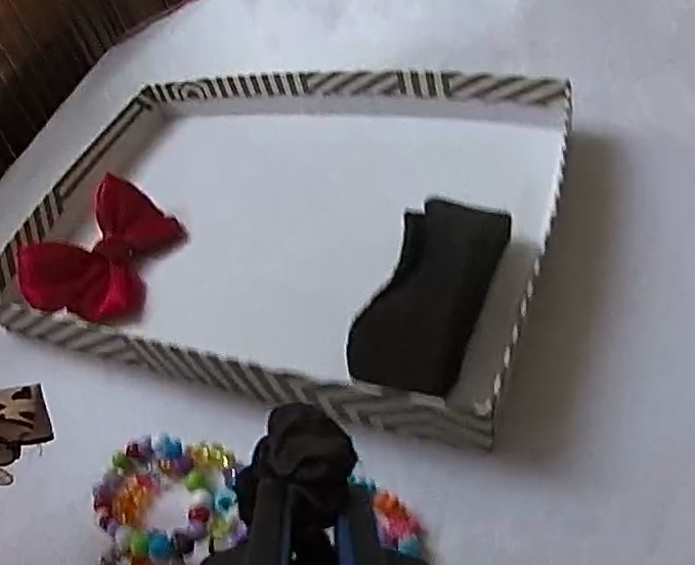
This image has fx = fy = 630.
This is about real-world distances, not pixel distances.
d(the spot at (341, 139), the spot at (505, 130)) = 4.3 in
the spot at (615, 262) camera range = 11.7 in
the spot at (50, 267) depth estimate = 13.8 in
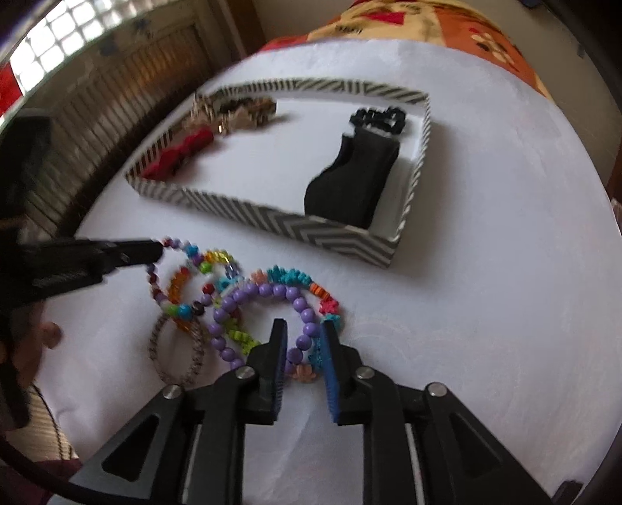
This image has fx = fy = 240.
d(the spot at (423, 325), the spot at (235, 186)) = 8.0 in
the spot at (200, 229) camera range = 8.1 in
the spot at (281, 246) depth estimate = 7.1 in
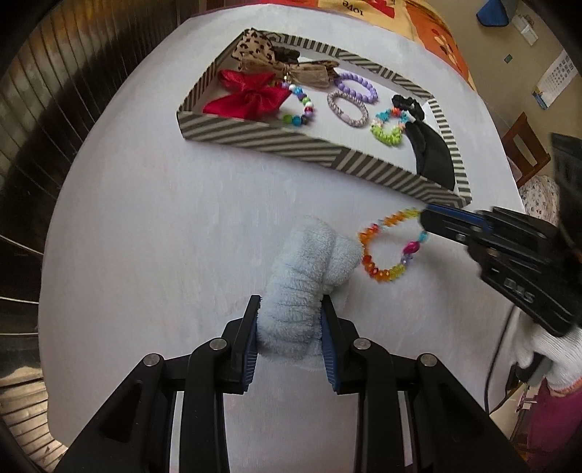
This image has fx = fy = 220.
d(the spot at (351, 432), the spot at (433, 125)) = 16.8 in
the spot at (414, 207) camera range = 8.7 in
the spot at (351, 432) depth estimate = 5.7 in
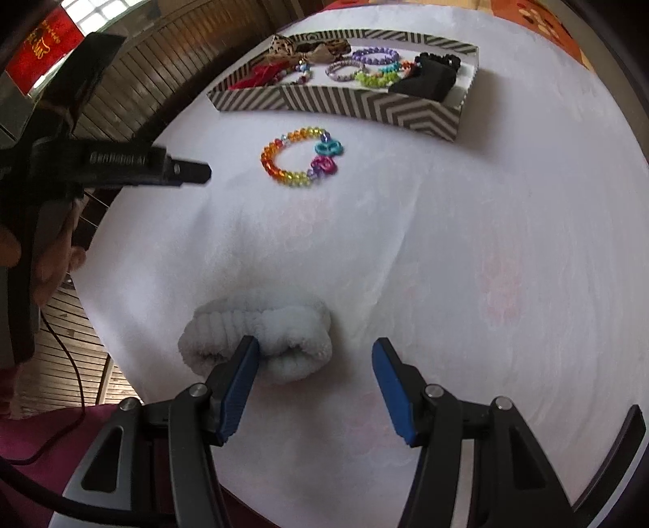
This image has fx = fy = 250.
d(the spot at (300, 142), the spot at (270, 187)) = 2.2 in
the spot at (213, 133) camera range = 10.6 in
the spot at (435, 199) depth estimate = 6.1 in
